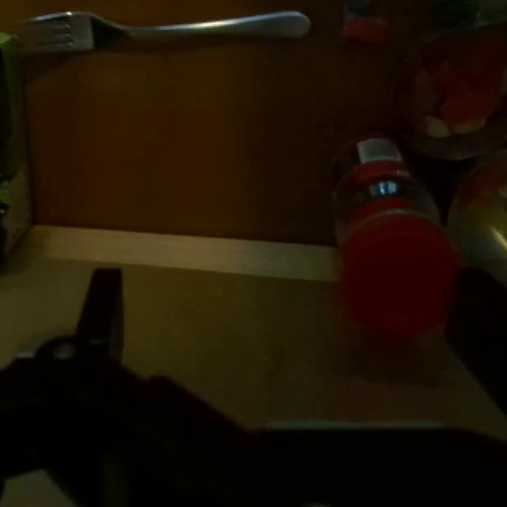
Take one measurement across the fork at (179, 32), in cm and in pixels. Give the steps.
Real size: about 17.9 cm
Edges: (16, 32), (309, 32)
Size in the image = 309 - 16 = 293 px
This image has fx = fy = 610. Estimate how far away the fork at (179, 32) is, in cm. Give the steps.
Distance = focal length * real size / size in the image = 610 * 17.9 / 293 = 37.3 cm
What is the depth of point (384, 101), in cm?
36.2
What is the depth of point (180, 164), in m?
0.407
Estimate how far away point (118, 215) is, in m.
0.434
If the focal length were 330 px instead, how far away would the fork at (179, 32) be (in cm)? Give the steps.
Distance = focal length * real size / size in the image = 330 * 17.9 / 293 = 20.2 cm
